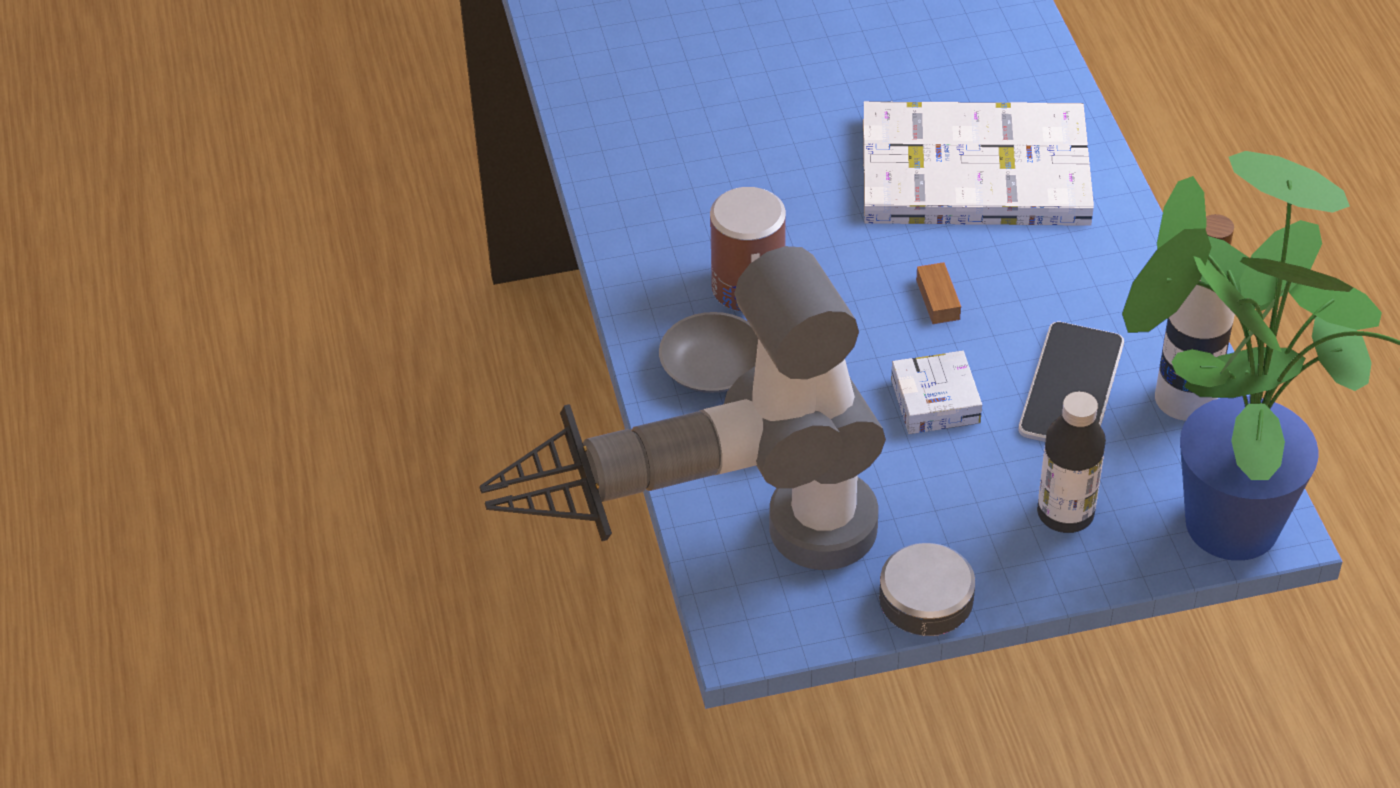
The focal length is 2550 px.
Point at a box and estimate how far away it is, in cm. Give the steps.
Location: (936, 392)
Opposite edges: (897, 398), (975, 386)
Apparent size = sqrt((975 - 897)^2 + (398 - 386)^2) = 79 px
Real size ≈ 7.6 cm
Distance from the camera = focal length * real size / apparent size = 2550 * 7.6 / 79 = 245.3 cm
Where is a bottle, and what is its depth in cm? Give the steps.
Location: (1072, 466)
Opposite edges: (1043, 458), (1101, 466)
Apparent size = sqrt((1101 - 1043)^2 + (466 - 458)^2) = 59 px
Real size ≈ 5.2 cm
Distance from the camera = focal length * real size / apparent size = 2550 * 5.2 / 59 = 224.7 cm
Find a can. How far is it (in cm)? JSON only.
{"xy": [742, 236], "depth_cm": 246.9}
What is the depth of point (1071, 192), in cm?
261.9
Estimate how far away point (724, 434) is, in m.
2.171
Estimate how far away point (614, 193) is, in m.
2.669
